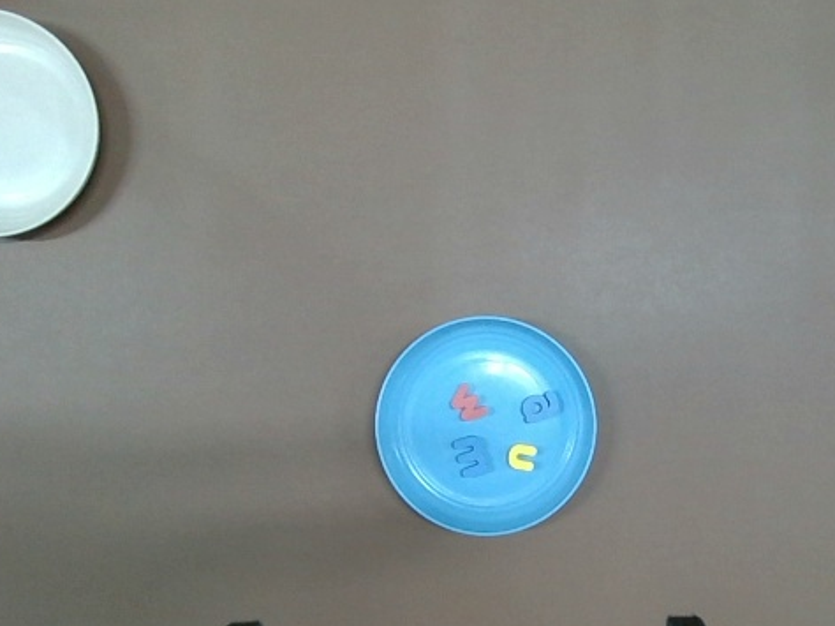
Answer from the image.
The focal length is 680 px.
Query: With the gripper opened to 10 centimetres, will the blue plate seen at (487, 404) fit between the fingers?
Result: no
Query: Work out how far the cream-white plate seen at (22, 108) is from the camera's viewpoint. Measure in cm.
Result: 61.4
